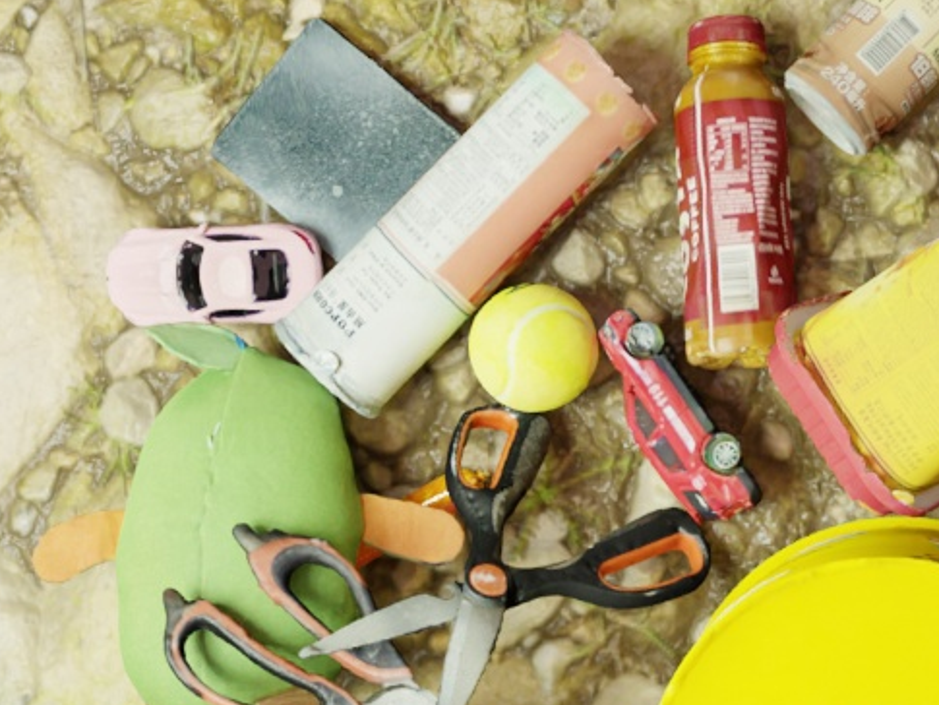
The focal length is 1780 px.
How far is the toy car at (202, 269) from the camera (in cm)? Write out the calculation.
Edge pixels: (105, 277), (324, 273)
Real size across the view ≈ 11.6 cm
Apparent size = √((324 - 105)² + (277 - 273)²) = 219 px
Distance = focal length × real size / apparent size = 1780 × 11.6 / 219 = 94.3 cm
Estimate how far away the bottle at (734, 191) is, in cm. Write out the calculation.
Edge pixels: (725, 15), (743, 367)
Real size across the view ≈ 17.8 cm
Apparent size = √((743 - 725)² + (367 - 15)²) = 352 px
Distance = focal length × real size / apparent size = 1780 × 17.8 / 352 = 90.0 cm
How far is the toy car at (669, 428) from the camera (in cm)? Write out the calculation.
Edge pixels: (606, 319), (739, 513)
Real size across the view ≈ 11.8 cm
Apparent size = √((739 - 606)² + (513 - 319)²) = 235 px
Distance = focal length × real size / apparent size = 1780 × 11.8 / 235 = 89.4 cm
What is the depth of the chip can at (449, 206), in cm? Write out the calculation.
Edge pixels: (614, 73), (316, 380)
Real size across the view ≈ 21.9 cm
Apparent size = √((614 - 316)² + (380 - 73)²) = 428 px
Distance = focal length × real size / apparent size = 1780 × 21.9 / 428 = 91.1 cm
